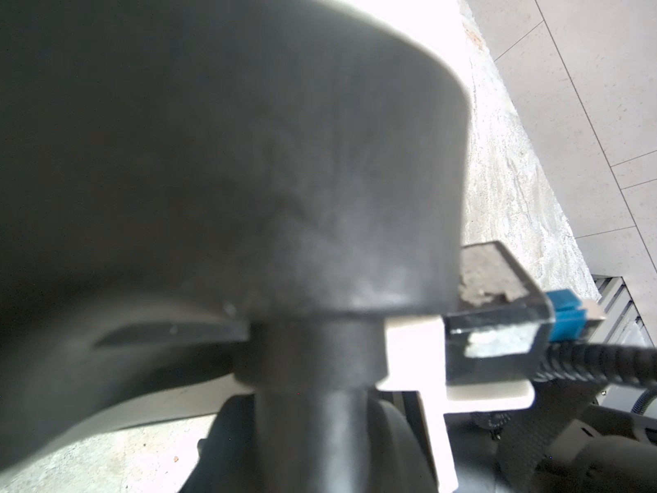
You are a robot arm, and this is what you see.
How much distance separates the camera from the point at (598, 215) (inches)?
20.2 in
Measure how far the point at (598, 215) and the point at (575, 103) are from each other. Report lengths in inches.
7.0 in
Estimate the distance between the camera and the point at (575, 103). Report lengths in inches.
18.5 in
